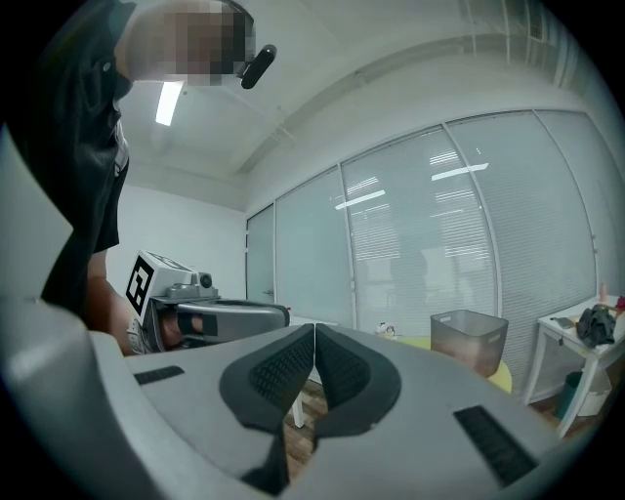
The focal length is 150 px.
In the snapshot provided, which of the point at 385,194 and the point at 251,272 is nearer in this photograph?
the point at 385,194

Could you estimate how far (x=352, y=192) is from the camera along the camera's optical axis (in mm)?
1353

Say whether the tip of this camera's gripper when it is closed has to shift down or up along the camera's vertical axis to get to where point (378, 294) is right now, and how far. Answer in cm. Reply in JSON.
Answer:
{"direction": "down", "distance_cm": 30.6}

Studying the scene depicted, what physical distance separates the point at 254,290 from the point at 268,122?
266.0 centimetres

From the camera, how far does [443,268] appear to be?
2.702ft

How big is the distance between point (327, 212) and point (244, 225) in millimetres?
1930

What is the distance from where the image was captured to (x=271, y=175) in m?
2.288

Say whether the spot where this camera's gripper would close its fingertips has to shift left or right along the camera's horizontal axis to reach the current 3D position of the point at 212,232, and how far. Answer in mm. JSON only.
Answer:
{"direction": "left", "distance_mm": 1743}

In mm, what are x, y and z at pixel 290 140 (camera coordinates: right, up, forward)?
(-362, 1794, 2059)

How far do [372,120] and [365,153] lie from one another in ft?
1.471

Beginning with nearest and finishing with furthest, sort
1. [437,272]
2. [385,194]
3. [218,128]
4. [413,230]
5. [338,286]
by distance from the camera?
[437,272]
[413,230]
[385,194]
[338,286]
[218,128]

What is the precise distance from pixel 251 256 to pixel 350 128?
241.9 centimetres

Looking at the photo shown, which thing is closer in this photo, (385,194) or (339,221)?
(385,194)

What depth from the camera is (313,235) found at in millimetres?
1599

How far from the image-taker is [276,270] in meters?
1.952

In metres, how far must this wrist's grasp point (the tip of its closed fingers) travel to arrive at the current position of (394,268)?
1.150

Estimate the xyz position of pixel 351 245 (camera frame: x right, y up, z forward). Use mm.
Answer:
(345, 42, 1303)

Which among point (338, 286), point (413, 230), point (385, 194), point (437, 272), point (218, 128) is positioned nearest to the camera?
point (437, 272)

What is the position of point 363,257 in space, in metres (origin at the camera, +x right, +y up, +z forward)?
(0.439, -0.061, 1.231)

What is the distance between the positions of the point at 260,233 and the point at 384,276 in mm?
1975

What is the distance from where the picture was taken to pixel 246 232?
8.857ft

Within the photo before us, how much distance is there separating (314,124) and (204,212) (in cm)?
229.9

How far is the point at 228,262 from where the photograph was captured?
7.872 feet

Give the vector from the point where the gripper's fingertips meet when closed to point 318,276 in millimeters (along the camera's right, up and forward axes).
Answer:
(69, -222, 1395)

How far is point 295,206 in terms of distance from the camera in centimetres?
184.4

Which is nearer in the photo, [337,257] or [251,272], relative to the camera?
[337,257]

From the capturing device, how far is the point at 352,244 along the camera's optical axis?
4.296ft
